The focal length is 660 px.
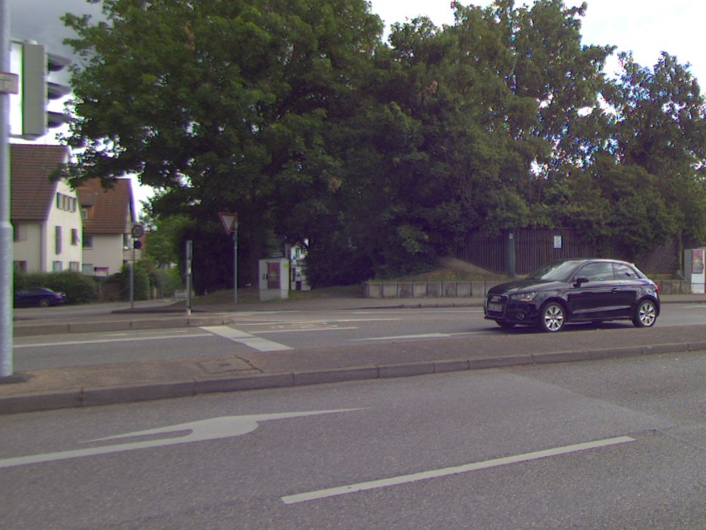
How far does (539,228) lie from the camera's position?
23.9m

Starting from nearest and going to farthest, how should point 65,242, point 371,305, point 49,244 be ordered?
1. point 371,305
2. point 49,244
3. point 65,242

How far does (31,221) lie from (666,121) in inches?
1930

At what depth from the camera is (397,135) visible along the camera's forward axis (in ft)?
75.2

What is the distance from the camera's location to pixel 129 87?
74.6ft

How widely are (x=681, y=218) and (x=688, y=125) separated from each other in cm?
431

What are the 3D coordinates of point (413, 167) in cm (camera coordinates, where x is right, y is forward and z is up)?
(227, 2424, 347)

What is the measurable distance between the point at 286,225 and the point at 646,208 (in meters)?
34.1

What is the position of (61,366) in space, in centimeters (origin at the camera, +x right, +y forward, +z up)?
(-303, 769, -103)

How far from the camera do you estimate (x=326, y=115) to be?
27.4m

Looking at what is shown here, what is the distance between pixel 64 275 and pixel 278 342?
49172 mm

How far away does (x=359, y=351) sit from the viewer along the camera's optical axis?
839 centimetres

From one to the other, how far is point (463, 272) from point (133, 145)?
11655 mm

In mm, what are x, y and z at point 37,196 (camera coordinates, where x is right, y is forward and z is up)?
(-24546, 57763, 5261)

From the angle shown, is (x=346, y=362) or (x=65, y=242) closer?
(x=346, y=362)

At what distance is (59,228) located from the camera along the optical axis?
6103 cm

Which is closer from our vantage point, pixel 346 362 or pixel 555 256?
pixel 346 362

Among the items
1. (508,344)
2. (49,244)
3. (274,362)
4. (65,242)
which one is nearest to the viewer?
(274,362)

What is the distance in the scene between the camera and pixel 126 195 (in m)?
78.3

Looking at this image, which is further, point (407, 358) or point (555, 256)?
point (555, 256)

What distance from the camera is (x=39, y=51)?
24.2 ft

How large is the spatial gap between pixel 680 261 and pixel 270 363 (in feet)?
71.4

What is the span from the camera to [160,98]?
2529 cm
